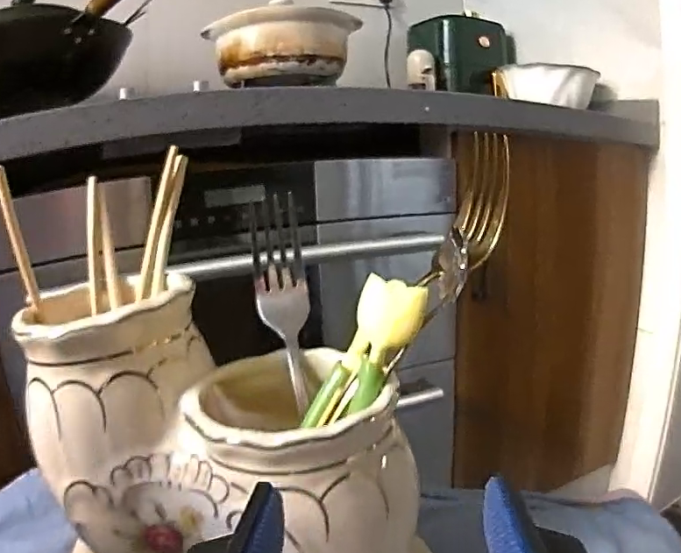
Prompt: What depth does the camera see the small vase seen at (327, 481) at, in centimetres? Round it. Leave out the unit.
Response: 17

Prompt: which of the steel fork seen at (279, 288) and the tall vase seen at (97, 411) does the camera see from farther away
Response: steel fork

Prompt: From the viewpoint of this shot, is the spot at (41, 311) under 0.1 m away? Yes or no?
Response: No.

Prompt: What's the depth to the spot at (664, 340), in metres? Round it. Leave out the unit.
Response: 0.88

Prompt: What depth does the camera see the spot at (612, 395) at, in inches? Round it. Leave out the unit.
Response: 38

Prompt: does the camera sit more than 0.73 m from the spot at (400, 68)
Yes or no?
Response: Yes.

